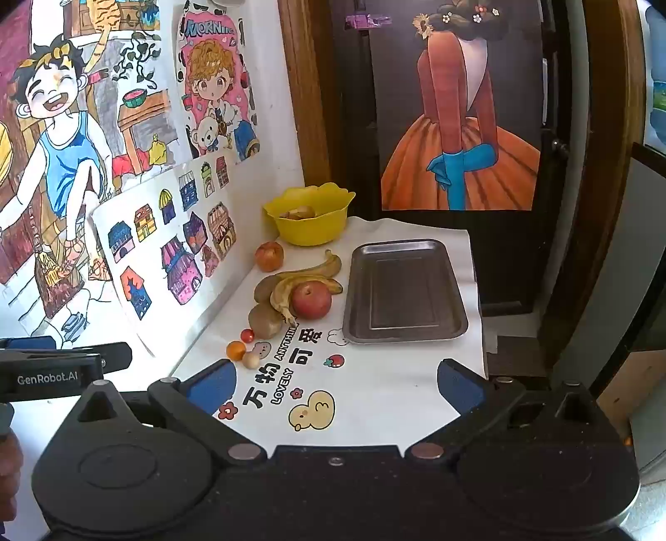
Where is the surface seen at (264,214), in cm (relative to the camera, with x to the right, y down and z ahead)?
(-17.9, -18.2, 75.2)

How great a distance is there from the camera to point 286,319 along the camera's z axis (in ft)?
1.61

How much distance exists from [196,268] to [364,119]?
69.5 cm

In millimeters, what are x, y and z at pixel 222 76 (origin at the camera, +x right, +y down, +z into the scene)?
(-230, -429, 495)

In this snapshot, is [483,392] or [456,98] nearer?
[483,392]

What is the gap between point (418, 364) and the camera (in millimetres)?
436

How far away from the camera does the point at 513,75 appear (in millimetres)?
705

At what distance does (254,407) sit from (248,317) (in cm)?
16.2

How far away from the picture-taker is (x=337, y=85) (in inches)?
30.87

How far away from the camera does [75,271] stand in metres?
0.28

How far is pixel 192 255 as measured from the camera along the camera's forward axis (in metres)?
0.49

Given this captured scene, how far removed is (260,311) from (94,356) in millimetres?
374

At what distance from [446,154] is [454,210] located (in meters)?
0.21

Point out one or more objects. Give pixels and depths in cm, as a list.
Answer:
- empty steel tray (404, 291): 57.1 cm
- yellow bowl (310, 217): 70.3 cm
- poster (458, 125): 84.6 cm
- white printed cloth (375, 395): 40.6 cm
- cherry tomato (247, 335): 50.1 cm
- red apple (311, 300): 51.2 cm

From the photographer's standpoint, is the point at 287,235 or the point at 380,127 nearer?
the point at 287,235

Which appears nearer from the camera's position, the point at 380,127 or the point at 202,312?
the point at 202,312

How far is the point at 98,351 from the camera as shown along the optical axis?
142 mm

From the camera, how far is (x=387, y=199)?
3.403 ft
